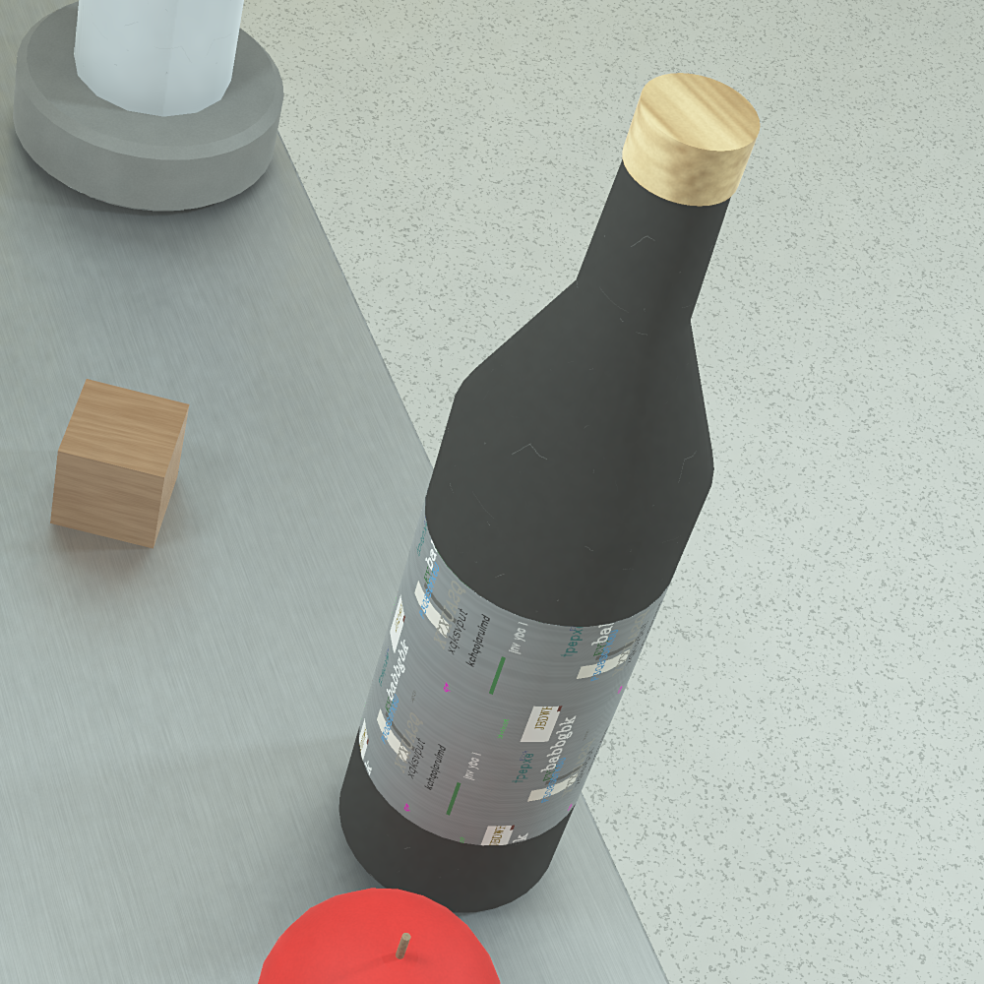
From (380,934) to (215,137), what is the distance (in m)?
0.402

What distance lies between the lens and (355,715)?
0.751m

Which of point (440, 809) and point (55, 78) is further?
point (55, 78)

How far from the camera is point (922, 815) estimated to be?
64.16 inches

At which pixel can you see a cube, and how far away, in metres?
(118, 463), 0.755 metres

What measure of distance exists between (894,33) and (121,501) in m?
1.793

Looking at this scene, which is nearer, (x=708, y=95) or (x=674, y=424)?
(x=708, y=95)

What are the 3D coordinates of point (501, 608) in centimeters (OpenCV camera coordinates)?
(0.3, 3.3, 59.8)

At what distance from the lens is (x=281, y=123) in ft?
6.675

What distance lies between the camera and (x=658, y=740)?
1623 mm

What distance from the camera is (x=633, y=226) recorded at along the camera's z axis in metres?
0.529

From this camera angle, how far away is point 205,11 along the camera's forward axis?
0.866m

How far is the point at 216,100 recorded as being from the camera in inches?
35.89

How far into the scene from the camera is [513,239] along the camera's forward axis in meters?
1.992

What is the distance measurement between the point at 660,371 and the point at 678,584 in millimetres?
1191

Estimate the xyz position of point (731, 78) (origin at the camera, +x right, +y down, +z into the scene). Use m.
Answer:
(0.252, -0.435, 2.253)

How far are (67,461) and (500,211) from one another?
51.01 inches

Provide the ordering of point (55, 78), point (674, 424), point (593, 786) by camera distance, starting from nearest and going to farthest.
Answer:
point (674, 424), point (55, 78), point (593, 786)
